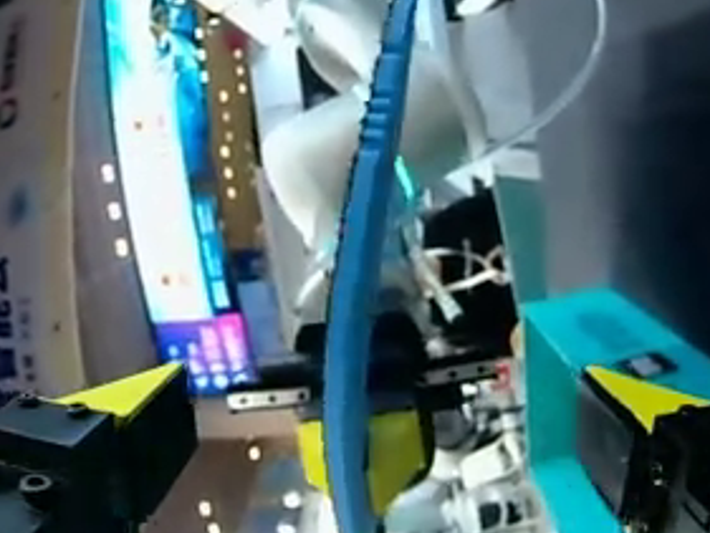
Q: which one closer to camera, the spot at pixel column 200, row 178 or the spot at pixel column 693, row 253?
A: spot at pixel column 693, row 253
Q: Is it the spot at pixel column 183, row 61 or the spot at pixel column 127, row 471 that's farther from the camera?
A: spot at pixel column 183, row 61
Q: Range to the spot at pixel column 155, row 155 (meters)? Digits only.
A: 6.18
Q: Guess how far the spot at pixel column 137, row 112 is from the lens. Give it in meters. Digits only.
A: 5.98
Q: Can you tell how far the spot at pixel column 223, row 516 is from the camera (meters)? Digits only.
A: 6.62
